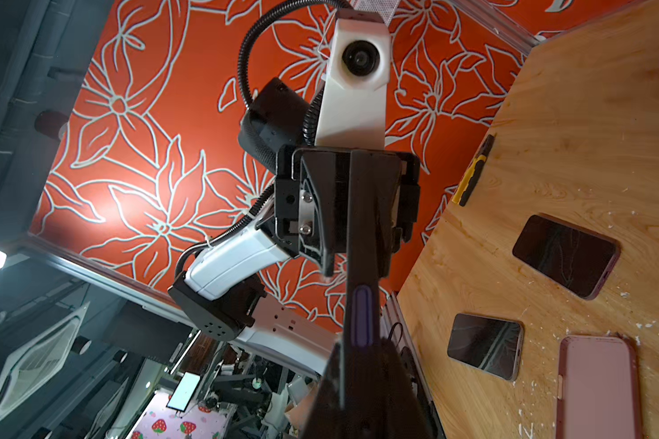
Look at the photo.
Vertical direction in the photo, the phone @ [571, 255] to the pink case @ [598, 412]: down.
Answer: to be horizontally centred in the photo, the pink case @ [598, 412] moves left.
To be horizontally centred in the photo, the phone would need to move left.
